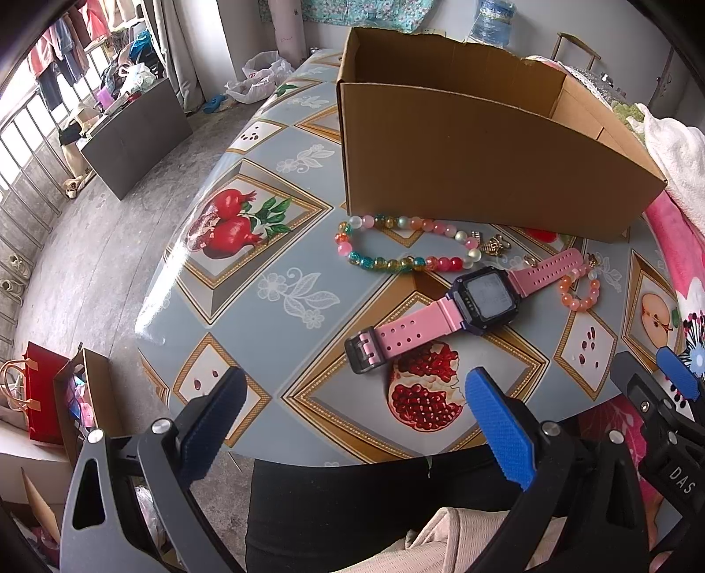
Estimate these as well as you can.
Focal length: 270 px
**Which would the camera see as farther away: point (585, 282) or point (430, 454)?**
I'd go with point (585, 282).

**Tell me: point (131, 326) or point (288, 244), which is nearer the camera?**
Point (288, 244) is nearer.

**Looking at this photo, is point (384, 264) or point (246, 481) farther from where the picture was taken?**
It's point (246, 481).

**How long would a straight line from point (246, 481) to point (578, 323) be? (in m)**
Just about 0.730 metres.

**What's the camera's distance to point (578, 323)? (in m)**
Roughly 0.166 metres.

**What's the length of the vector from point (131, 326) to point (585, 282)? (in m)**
Roughly 1.090 metres.

